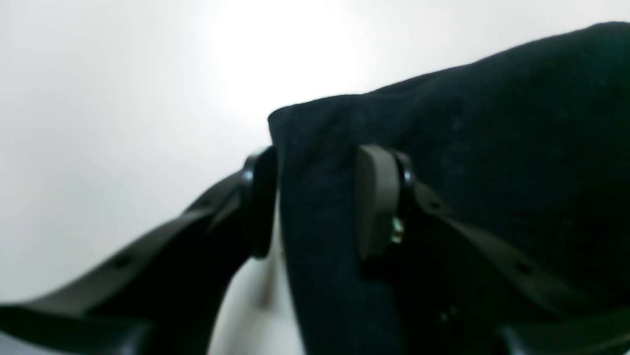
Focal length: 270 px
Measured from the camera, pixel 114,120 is 14 cm away.
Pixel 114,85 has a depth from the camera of 14 cm.
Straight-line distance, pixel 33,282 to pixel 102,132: 8 cm.
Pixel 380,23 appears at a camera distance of 16 cm.
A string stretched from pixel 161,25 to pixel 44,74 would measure 7 cm.
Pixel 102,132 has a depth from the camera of 14 cm.
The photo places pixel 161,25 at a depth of 15 cm.
